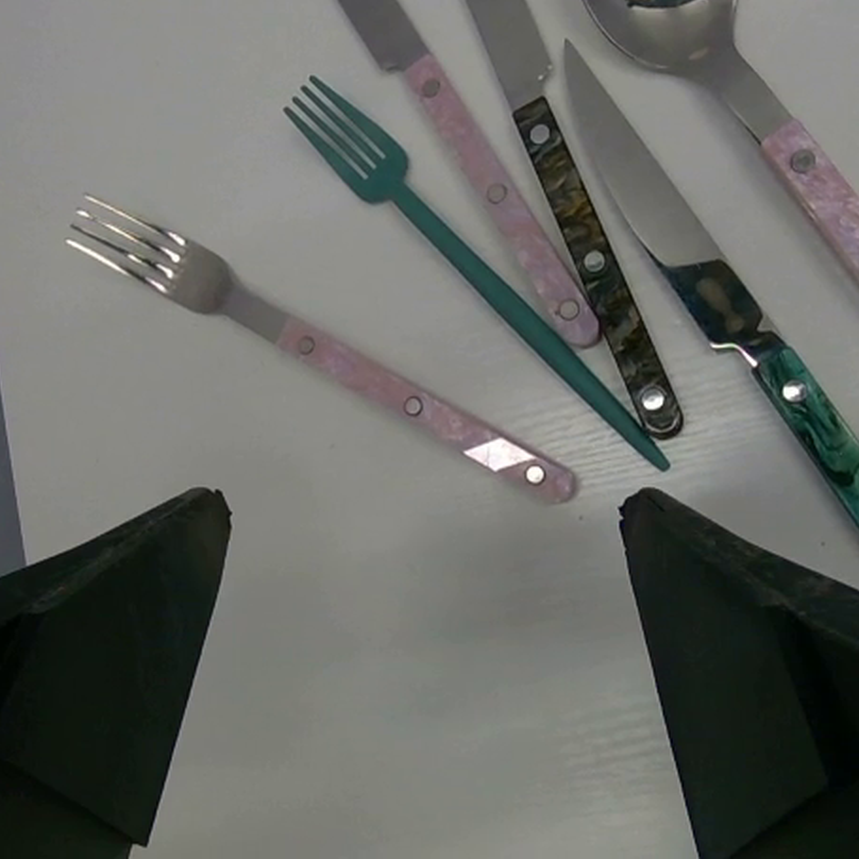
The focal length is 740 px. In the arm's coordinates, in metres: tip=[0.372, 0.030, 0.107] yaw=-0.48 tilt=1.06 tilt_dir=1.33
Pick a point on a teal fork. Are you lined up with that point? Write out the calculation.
Teal fork: at (472, 276)
Spot straight below the gripper: (537, 499)
Offset right in the picture: about -0.019 m
Offset up in the picture: about 0.073 m
Picture right, in the arm's axes = (cos(yaw), sin(yaw)) = (cos(-0.48), sin(-0.48)) = (0.887, -0.462)
Picture up, in the arm's axes = (-sin(yaw), cos(yaw)) = (0.462, 0.887)
Move = offset right * picture right + offset up * picture up = -0.019 * (0.887, -0.462) + 0.073 * (0.462, 0.887) = (0.017, 0.074) m
Target = tip + move = (0.372, 0.030) + (0.017, 0.074) = (0.389, 0.104) m
Distance to move = sqrt(0.017^2 + 0.074^2) = 0.076 m
Lined up (within 0.02 m)? 0.076 >= 0.02, so no
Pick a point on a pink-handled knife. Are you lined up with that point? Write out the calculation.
Pink-handled knife: at (472, 151)
Spot straight below the gripper: (537, 499)
Offset right in the picture: about -0.018 m
Offset up in the picture: about 0.114 m
Picture right, in the arm's axes = (cos(yaw), sin(yaw)) = (cos(-0.48), sin(-0.48)) = (0.887, -0.462)
Picture up, in the arm's axes = (-sin(yaw), cos(yaw)) = (0.462, 0.887)
Move = offset right * picture right + offset up * picture up = -0.018 * (0.887, -0.462) + 0.114 * (0.462, 0.887) = (0.037, 0.109) m
Target = tip + move = (0.372, 0.030) + (0.037, 0.109) = (0.409, 0.139) m
Distance to move = sqrt(0.037^2 + 0.109^2) = 0.115 m
Lined up (within 0.02 m)? 0.115 >= 0.02, so no
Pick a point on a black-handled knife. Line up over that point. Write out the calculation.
Black-handled knife: at (589, 253)
Spot straight below the gripper: (537, 499)
Offset right in the picture: about 0.020 m
Offset up in the picture: about 0.075 m
Picture right, in the arm's axes = (cos(yaw), sin(yaw)) = (cos(-0.48), sin(-0.48)) = (0.887, -0.462)
Picture up, in the arm's axes = (-sin(yaw), cos(yaw)) = (0.462, 0.887)
Move = offset right * picture right + offset up * picture up = 0.020 * (0.887, -0.462) + 0.075 * (0.462, 0.887) = (0.052, 0.057) m
Target = tip + move = (0.372, 0.030) + (0.052, 0.057) = (0.424, 0.087) m
Distance to move = sqrt(0.052^2 + 0.057^2) = 0.077 m
Already lined up (within 0.02 m)? 0.077 >= 0.02, so no
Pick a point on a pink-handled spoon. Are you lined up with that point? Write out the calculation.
Pink-handled spoon: at (850, 235)
Spot straight below the gripper: (537, 499)
Offset right in the picture: about 0.091 m
Offset up in the picture: about 0.072 m
Picture right, in the arm's axes = (cos(yaw), sin(yaw)) = (cos(-0.48), sin(-0.48)) = (0.887, -0.462)
Picture up, in the arm's axes = (-sin(yaw), cos(yaw)) = (0.462, 0.887)
Move = offset right * picture right + offset up * picture up = 0.091 * (0.887, -0.462) + 0.072 * (0.462, 0.887) = (0.114, 0.022) m
Target = tip + move = (0.372, 0.030) + (0.114, 0.022) = (0.486, 0.052) m
Distance to move = sqrt(0.114^2 + 0.022^2) = 0.116 m
Lined up (within 0.02 m)? 0.116 >= 0.02, so no
